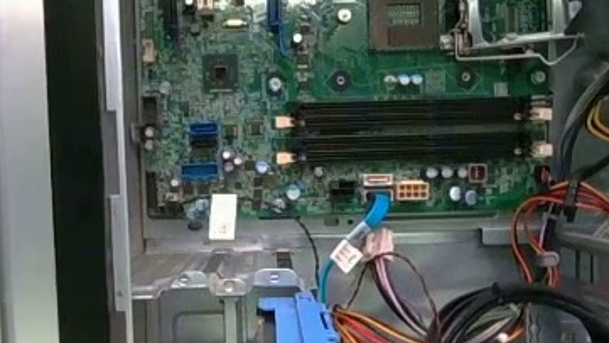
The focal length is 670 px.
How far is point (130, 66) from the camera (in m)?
0.379
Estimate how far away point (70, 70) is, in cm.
24.5
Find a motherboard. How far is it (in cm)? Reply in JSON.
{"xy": [351, 26], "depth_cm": 39.7}
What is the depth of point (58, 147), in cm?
24.6
